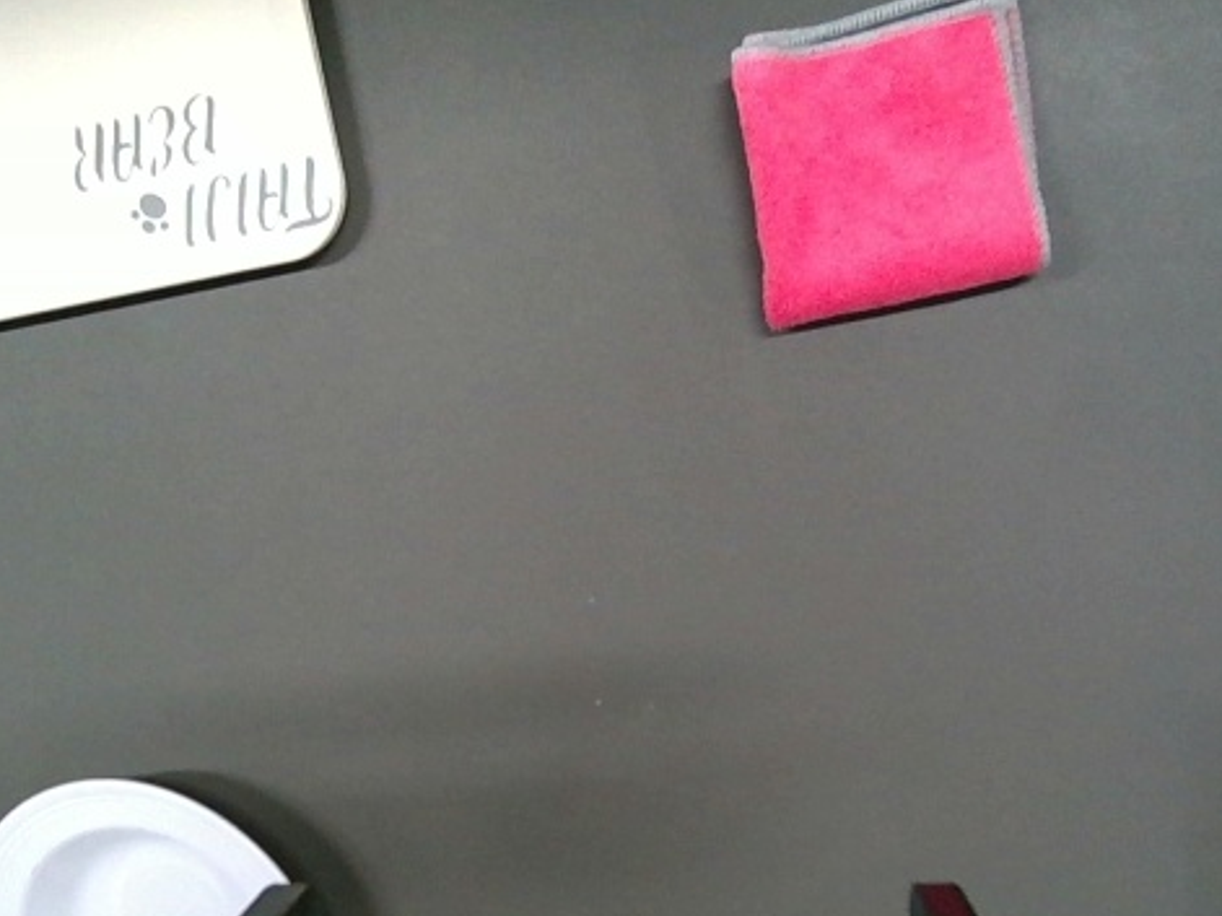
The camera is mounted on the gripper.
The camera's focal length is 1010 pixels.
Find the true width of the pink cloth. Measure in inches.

5 inches

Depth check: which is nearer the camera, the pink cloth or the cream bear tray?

the pink cloth

